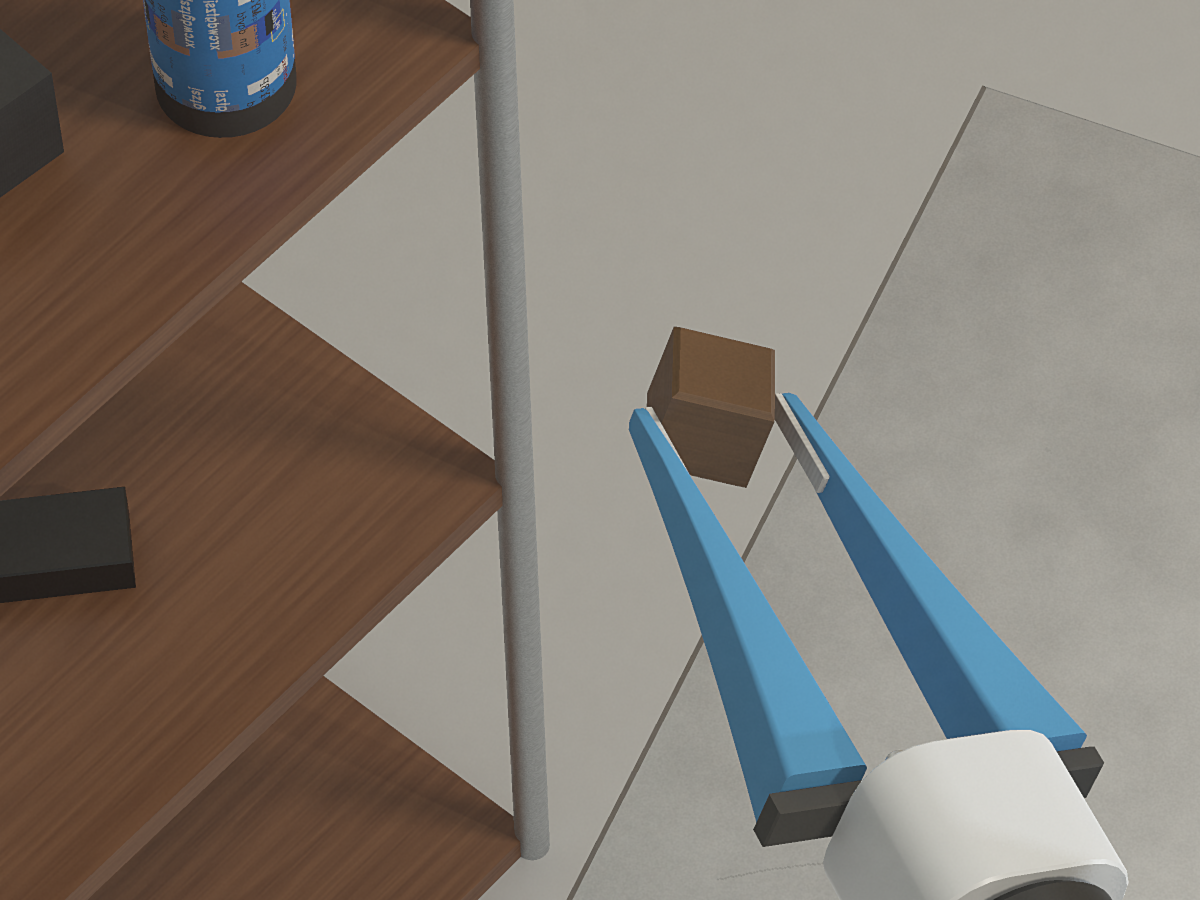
What depth would a depth sensor at the camera report for the spot at pixel (733,641) (metres)? Roughly is fine.
Answer: 1.2 metres.
How far away from the viewer does the spot at pixel (806,848) sit (metres)? Roughly is fine.
Answer: 1.3 metres.
depth from camera for the block near (715,403)
(in metres) Roughly is fine.
Answer: 1.2 metres.
